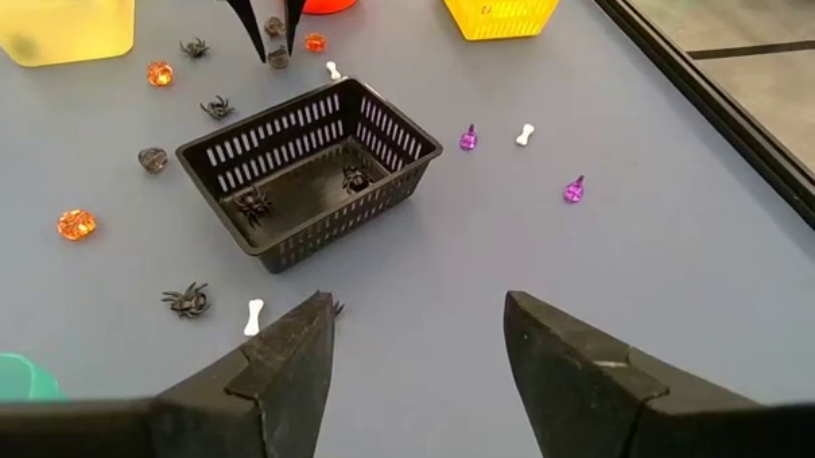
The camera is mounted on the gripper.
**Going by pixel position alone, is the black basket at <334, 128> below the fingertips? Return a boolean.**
False.

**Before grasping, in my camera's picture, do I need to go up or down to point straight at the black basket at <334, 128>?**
In the camera picture, the jaws need to travel toward the black basket by going up.

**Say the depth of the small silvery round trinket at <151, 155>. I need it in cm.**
From where the picture was taken, the small silvery round trinket at <151, 155> is about 35.7 cm away.

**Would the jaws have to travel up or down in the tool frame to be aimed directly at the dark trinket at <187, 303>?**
In the gripper frame, pointing straight at the dark trinket at <187, 303> requires the gripper to move down.

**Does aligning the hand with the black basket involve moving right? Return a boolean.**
False

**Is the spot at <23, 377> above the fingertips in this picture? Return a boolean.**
False.

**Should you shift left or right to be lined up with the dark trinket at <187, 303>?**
To grasp the dark trinket at <187, 303>, the jaws have to slide left.

